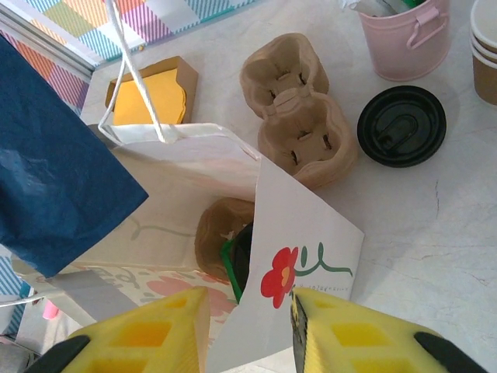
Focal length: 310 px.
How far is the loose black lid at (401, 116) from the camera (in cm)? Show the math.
Physical span: about 9.2 cm
Edge pixels: (401, 85), (401, 167)
Span in the image = 167 - 85 = 82 px
Distance from the camera = focal length * physical span / span in the image = 310 * 9.2 / 82 = 34.8 cm
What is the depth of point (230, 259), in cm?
41.5
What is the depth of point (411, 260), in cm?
33.4
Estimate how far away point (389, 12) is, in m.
0.311
